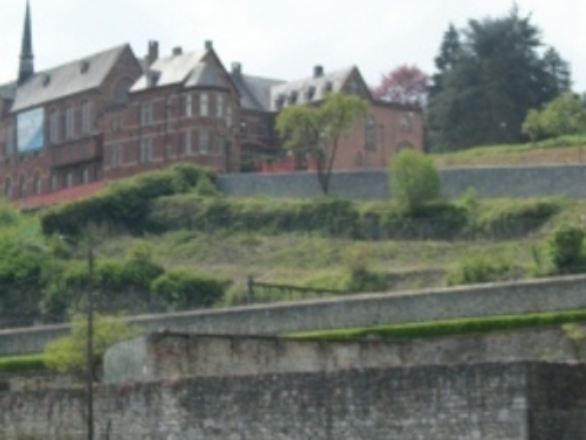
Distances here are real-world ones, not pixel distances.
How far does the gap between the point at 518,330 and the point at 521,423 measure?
63.4ft

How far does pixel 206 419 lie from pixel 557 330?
1579 cm

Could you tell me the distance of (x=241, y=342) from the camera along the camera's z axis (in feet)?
159

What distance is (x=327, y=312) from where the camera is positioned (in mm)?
64298

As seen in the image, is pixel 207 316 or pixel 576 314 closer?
pixel 576 314

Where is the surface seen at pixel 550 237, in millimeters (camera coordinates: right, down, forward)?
(11783, 811, 78351)

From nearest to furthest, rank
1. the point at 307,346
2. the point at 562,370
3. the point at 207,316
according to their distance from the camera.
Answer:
the point at 562,370
the point at 307,346
the point at 207,316

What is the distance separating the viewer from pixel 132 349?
4791cm

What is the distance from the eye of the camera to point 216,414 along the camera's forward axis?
4026 centimetres

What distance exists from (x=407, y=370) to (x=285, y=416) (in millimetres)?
3646

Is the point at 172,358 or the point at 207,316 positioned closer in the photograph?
the point at 172,358

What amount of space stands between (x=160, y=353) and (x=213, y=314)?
21.4 m

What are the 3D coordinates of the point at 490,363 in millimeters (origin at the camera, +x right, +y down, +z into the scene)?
(4036, 2943, 34835)

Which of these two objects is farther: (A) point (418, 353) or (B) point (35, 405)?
(A) point (418, 353)

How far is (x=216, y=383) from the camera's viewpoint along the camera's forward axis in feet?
133

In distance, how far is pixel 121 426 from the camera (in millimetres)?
43145

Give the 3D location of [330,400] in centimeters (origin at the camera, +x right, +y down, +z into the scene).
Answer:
(83, 399, 3747)

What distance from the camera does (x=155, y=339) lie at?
46842 millimetres

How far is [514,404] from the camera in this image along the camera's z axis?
111ft

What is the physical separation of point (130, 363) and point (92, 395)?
17.9 ft

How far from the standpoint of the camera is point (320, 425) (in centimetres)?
3767

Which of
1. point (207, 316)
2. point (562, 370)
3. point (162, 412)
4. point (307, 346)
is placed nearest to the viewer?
point (562, 370)

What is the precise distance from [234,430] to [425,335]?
1749cm
